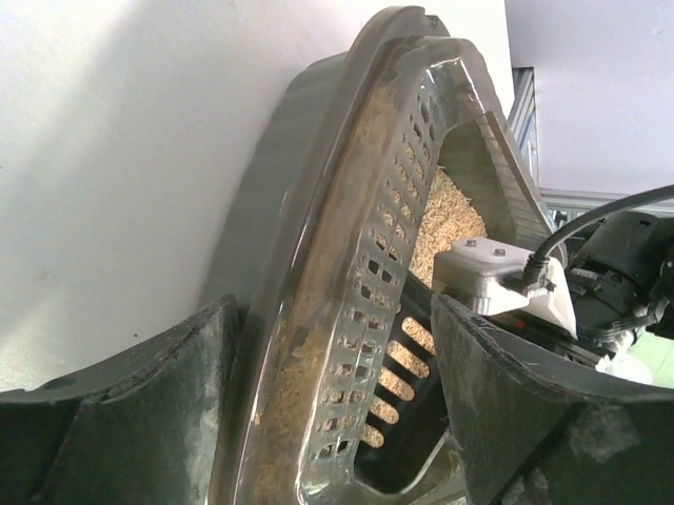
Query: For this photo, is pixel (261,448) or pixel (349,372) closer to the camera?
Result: Pixel (261,448)
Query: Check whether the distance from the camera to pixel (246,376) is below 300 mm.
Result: Yes
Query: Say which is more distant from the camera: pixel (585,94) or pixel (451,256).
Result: Pixel (585,94)
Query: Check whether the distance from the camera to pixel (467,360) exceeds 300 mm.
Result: No
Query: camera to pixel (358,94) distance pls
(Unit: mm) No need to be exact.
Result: About 142 mm
